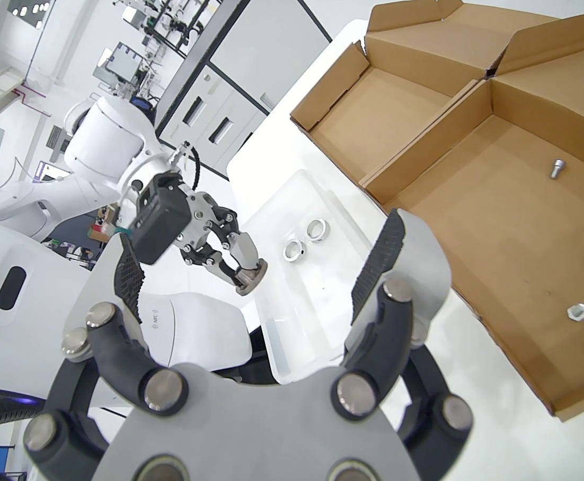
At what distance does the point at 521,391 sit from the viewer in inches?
10.84

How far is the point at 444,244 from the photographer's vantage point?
0.364m

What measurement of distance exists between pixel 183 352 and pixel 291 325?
0.207 meters

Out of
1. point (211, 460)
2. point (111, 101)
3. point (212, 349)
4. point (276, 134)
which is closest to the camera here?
point (211, 460)

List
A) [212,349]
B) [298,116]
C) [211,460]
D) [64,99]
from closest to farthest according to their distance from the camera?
1. [211,460]
2. [212,349]
3. [298,116]
4. [64,99]

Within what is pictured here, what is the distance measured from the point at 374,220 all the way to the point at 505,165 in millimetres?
191

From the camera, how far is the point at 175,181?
29.4cm

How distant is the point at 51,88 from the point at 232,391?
707.9 cm

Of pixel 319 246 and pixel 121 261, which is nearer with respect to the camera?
pixel 121 261

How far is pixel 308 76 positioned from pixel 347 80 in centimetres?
20.1

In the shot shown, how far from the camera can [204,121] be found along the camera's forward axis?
0.999 m

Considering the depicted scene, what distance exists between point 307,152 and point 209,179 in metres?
2.367

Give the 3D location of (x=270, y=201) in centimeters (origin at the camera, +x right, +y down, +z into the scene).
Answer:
(-5.0, -7.3, 48.6)

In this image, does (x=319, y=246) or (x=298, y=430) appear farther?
(x=319, y=246)

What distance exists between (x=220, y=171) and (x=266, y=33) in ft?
2.089

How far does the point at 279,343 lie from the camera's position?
0.404 meters

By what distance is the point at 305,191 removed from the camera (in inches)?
19.73

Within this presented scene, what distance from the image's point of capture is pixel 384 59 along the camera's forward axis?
0.510 metres

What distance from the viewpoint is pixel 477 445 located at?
28.3 cm

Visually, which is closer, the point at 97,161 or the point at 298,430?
the point at 298,430

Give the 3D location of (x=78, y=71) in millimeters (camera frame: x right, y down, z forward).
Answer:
(-4319, -3413, 4238)

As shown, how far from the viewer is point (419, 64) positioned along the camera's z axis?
43.3 centimetres

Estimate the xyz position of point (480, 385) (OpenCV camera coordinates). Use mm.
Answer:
(207, 160, 299)
